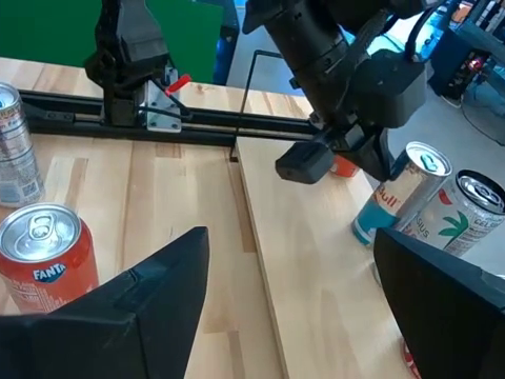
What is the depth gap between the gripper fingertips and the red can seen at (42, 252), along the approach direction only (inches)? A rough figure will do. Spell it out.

four inches

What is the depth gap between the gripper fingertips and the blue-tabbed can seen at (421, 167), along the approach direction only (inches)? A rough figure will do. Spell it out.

nine inches

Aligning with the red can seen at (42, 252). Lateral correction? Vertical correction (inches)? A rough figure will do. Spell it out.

seven inches left and three inches down

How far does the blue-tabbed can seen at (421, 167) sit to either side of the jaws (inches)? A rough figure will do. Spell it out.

six inches right

